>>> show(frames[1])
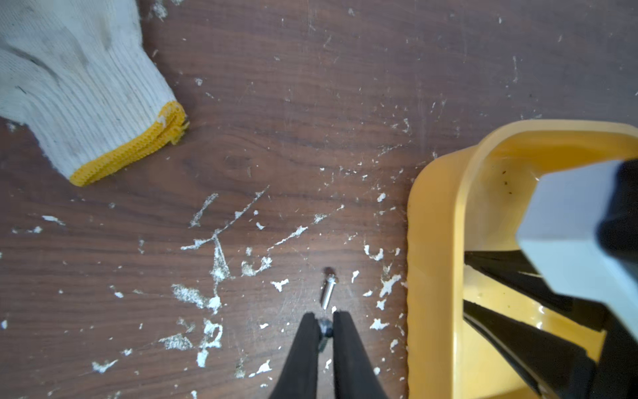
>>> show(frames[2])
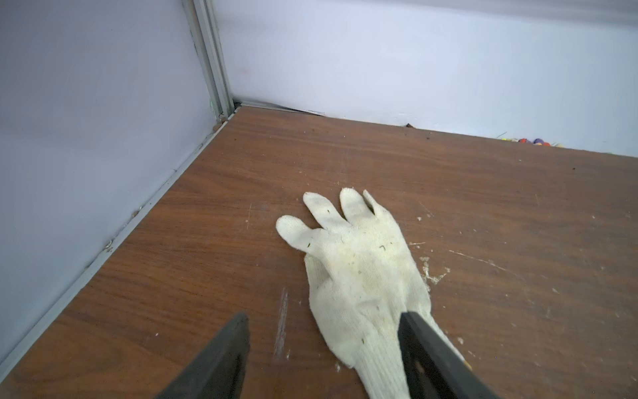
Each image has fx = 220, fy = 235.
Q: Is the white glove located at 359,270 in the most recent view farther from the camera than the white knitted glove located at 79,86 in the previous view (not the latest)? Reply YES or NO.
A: YES
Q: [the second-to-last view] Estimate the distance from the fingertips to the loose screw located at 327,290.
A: Around 7.2 centimeters
